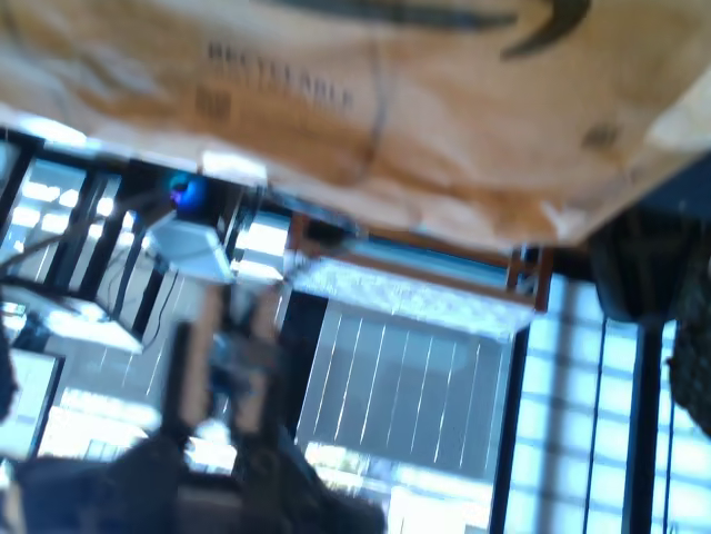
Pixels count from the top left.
distance camera to the spot at pixel (486,384) - 2.62 metres
the spot at pixel (434,88) z-depth - 0.39 metres
the spot at pixel (537,349) depth (from camera) - 2.50 metres
the spot at pixel (701,115) camera depth - 0.37 metres
